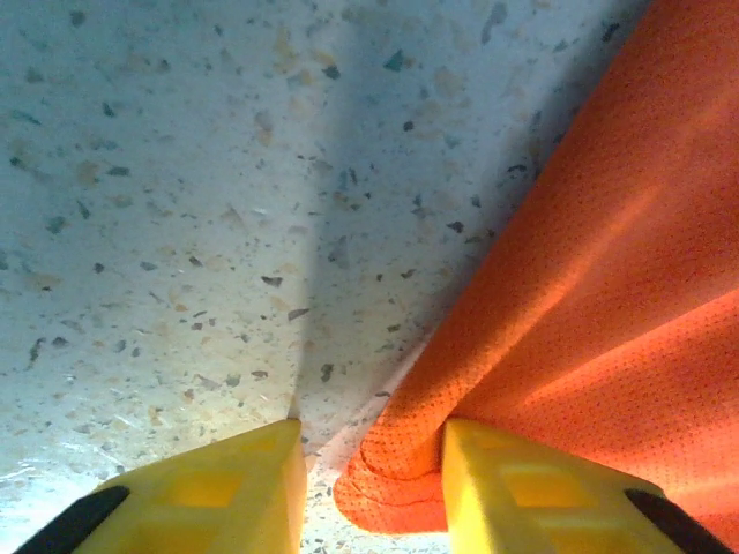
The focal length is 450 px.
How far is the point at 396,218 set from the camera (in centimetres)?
7.0

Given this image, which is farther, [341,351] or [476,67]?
[341,351]

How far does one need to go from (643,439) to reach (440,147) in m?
0.075

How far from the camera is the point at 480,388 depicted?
0.083m

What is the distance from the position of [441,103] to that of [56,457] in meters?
0.093

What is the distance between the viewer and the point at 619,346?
85mm

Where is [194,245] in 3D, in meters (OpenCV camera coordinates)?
(-0.026, -0.005, 0.068)

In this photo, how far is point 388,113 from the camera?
0.063 m

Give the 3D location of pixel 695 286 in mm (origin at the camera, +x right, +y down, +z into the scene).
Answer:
(56, 2, 77)

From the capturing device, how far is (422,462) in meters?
0.092

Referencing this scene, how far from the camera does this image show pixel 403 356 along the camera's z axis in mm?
84

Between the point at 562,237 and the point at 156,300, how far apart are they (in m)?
0.065

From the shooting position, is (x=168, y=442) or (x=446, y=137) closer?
(x=446, y=137)

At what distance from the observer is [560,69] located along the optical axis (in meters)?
0.063

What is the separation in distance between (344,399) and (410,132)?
0.052m

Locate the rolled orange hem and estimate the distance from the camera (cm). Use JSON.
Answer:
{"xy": [404, 491], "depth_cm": 9.6}

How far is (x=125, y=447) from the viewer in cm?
8.5
